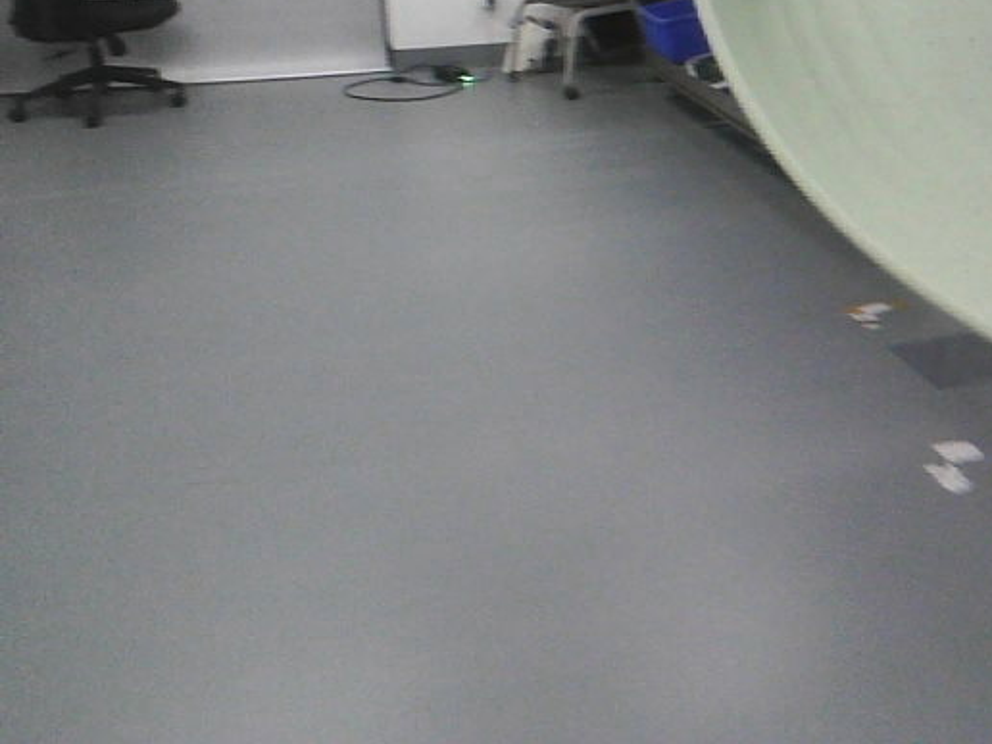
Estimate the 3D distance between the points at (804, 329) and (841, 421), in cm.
32.6
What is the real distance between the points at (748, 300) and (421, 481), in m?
0.919
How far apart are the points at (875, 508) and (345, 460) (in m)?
0.902
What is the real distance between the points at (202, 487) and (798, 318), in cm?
121.6
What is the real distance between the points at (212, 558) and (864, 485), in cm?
101.5
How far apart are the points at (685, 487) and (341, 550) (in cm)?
55.0
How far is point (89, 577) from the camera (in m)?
1.389
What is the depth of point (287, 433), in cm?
174.9
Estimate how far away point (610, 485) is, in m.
1.566
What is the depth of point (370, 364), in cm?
195.5
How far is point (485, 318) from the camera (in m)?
2.120
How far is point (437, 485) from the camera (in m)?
1.566
